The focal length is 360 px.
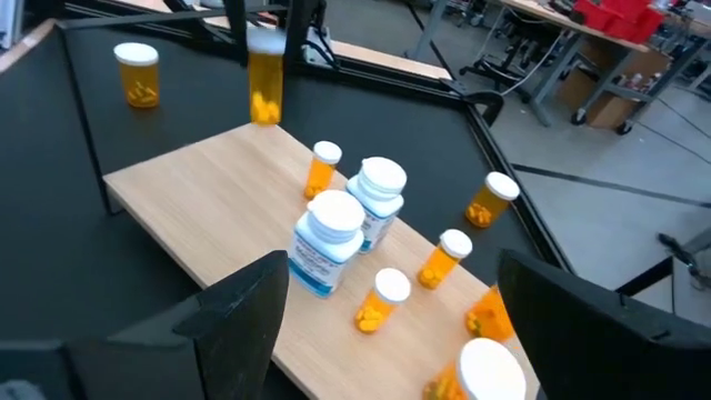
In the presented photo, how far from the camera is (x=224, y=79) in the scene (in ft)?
1.84

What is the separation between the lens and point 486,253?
0.47 meters

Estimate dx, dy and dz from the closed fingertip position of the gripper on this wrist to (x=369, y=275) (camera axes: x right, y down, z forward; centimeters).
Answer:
(0.0, 4.9, 22.3)

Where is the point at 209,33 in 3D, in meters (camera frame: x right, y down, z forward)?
(-0.246, -0.277, 0.591)

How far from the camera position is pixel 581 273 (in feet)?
6.11

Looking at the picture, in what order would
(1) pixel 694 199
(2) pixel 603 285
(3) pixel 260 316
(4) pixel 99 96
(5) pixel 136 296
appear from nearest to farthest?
(3) pixel 260 316
(5) pixel 136 296
(4) pixel 99 96
(2) pixel 603 285
(1) pixel 694 199

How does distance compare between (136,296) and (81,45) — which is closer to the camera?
(136,296)

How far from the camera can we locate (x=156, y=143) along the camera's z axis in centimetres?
42.8

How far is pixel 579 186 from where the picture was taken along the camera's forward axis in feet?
8.19

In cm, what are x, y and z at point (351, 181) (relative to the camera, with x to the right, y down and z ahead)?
(-0.6, -1.8, 32.0)

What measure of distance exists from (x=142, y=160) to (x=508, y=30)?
3.47 m

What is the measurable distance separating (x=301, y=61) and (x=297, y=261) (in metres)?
0.46

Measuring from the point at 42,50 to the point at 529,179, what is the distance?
7.993ft

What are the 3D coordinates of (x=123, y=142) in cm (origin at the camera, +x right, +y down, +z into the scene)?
(-27.2, -6.8, 41.5)

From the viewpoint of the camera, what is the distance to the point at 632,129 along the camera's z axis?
3.62 meters

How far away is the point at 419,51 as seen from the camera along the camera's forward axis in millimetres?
3080

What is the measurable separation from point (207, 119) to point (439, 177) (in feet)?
1.13

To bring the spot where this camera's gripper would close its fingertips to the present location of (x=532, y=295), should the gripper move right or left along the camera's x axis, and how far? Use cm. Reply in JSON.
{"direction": "right", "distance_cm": 3.2}

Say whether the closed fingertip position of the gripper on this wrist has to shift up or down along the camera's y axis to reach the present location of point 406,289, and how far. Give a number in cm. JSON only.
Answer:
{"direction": "down", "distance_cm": 4.4}

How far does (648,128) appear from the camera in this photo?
3.79 m

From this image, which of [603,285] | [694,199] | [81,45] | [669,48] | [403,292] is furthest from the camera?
[669,48]

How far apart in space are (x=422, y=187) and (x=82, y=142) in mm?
423

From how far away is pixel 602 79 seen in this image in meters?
3.11

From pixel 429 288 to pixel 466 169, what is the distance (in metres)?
0.30

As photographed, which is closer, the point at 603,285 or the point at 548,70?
the point at 603,285

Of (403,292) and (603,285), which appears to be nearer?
(403,292)

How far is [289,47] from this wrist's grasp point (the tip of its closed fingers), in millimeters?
186
